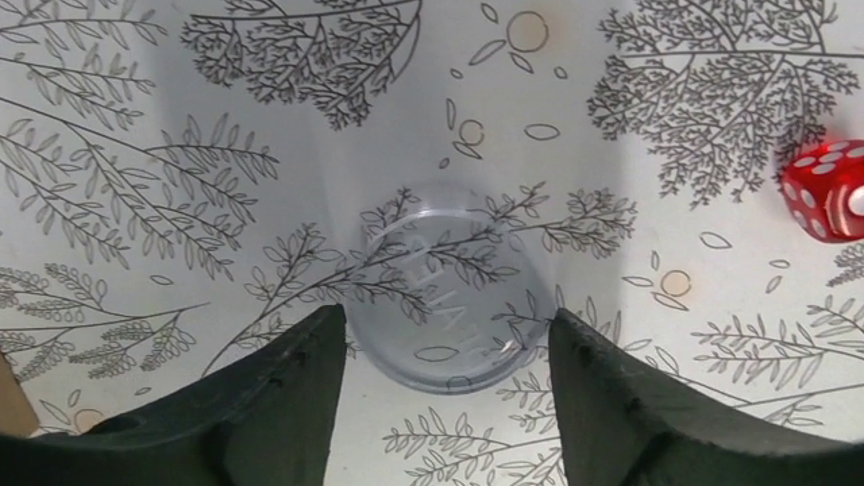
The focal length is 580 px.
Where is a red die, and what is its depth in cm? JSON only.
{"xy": [845, 189], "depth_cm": 12.1}
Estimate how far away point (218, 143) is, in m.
0.141
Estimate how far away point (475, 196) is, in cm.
14.3
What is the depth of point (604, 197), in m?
0.141
